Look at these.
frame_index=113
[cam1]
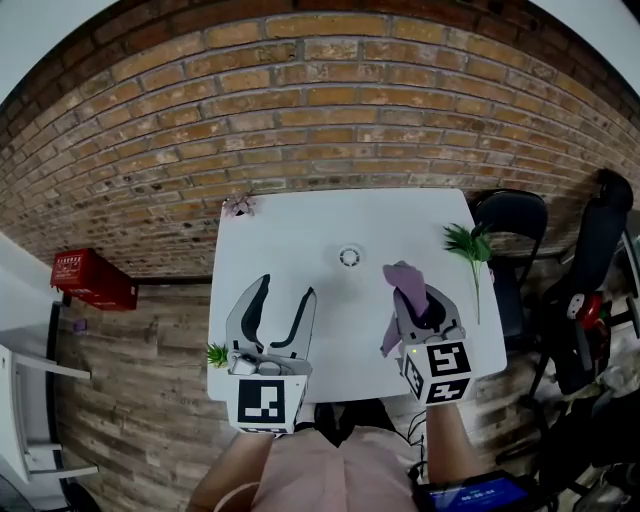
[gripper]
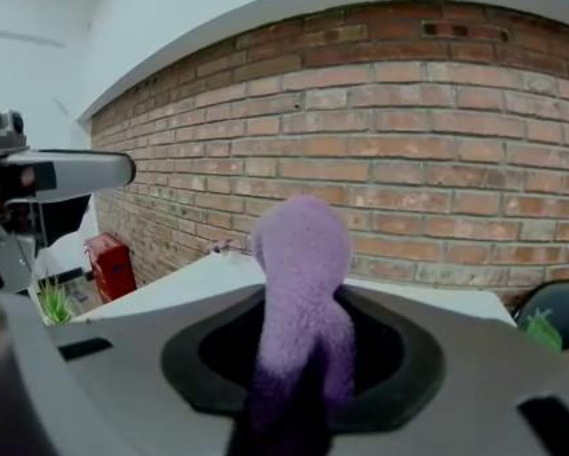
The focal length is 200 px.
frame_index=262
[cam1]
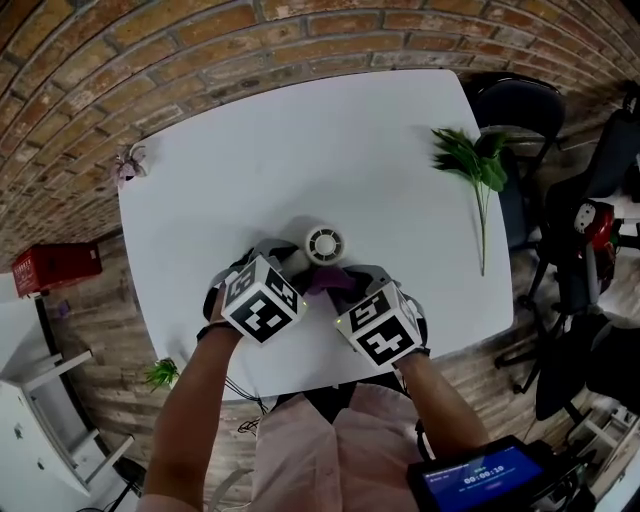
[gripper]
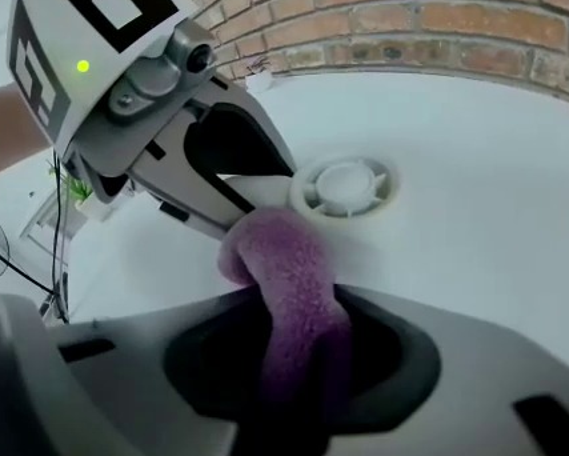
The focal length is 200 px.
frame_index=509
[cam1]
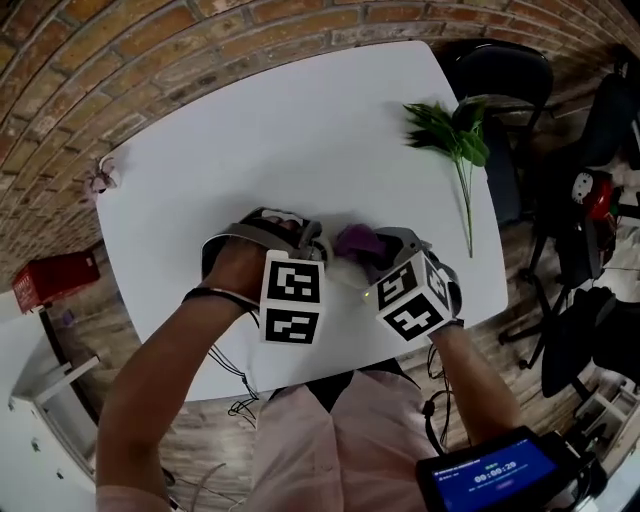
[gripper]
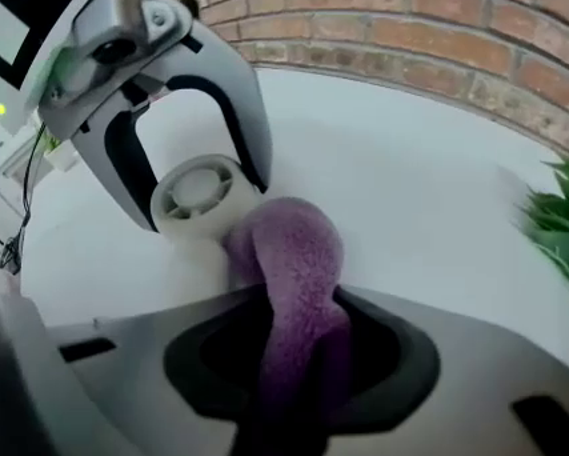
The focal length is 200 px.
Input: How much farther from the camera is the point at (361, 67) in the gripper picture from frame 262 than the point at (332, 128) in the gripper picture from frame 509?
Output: 6.8 centimetres
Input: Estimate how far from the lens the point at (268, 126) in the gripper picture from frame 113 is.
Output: 49.4 centimetres
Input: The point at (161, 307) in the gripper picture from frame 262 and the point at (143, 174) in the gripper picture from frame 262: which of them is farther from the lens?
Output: The point at (161, 307) in the gripper picture from frame 262
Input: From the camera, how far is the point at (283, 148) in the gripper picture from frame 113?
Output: 49.3 centimetres
